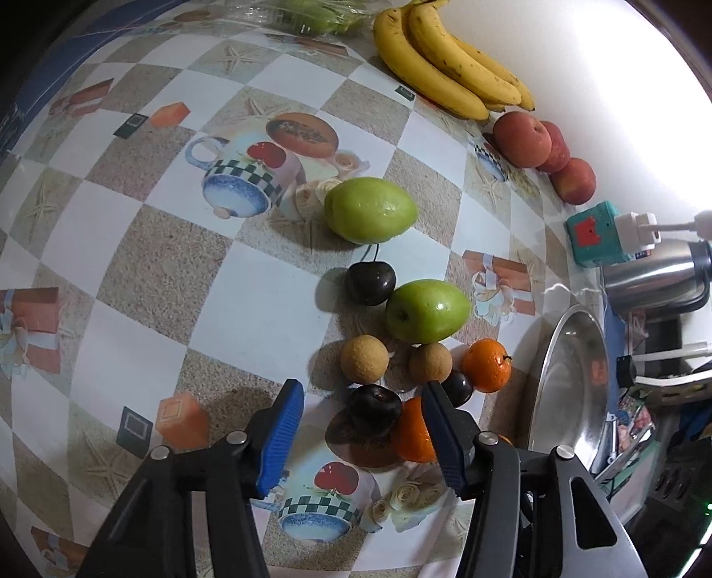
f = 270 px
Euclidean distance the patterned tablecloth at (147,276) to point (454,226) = 0.21 metres.
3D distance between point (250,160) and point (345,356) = 0.13 metres.
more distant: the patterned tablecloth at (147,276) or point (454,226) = Point (454,226).
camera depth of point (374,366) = 0.13 metres.
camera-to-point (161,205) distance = 0.12 metres.
